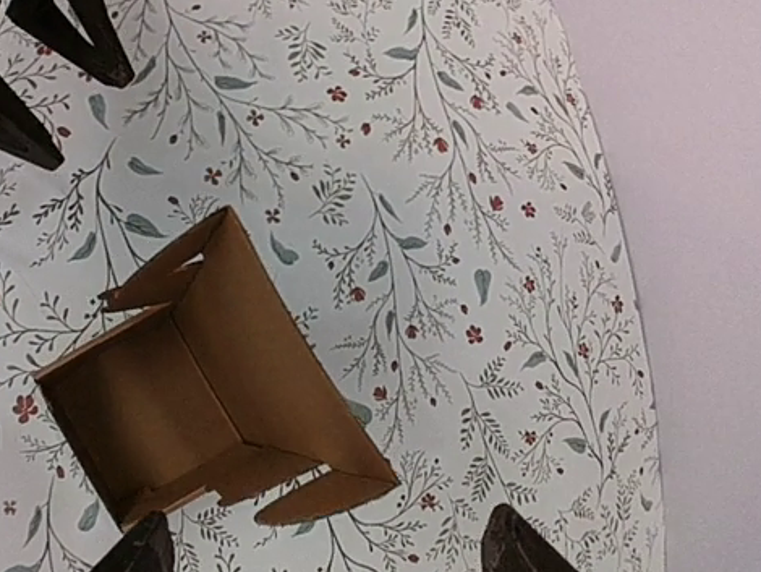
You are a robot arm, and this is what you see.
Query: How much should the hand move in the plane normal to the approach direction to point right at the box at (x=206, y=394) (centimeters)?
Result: It's 7.8 cm to the left and 15.2 cm down in the gripper's frame.
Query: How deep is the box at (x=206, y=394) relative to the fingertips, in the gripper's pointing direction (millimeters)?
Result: Something like 227 mm.
